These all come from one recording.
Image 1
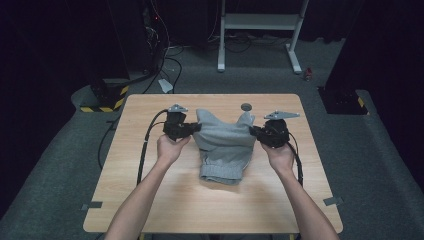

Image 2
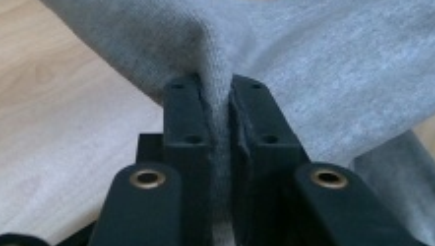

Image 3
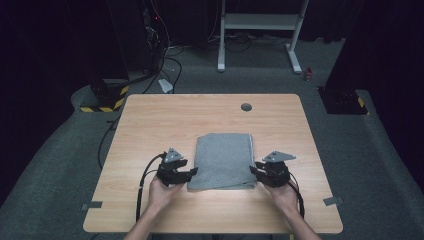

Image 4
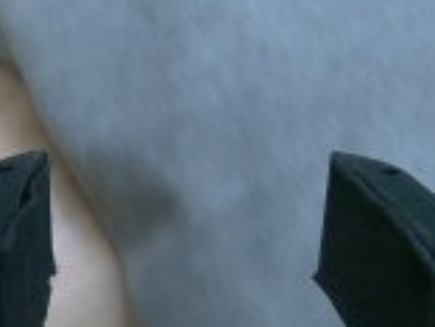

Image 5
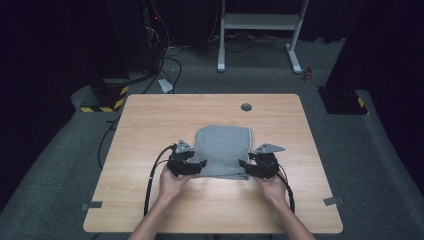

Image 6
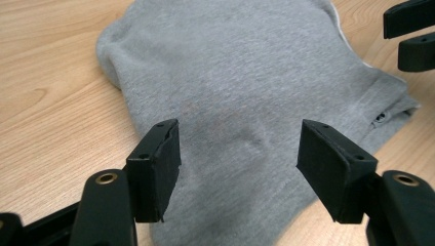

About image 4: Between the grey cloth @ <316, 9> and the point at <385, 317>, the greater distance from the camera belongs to the grey cloth @ <316, 9>.
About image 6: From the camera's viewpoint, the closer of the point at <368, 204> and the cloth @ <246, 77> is the point at <368, 204>.
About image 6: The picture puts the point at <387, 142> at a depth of 179 mm.
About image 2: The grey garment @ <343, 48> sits 137 mm from the camera.
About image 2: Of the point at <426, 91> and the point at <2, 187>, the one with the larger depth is the point at <2, 187>.
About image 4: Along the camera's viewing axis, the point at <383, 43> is 191 mm out.
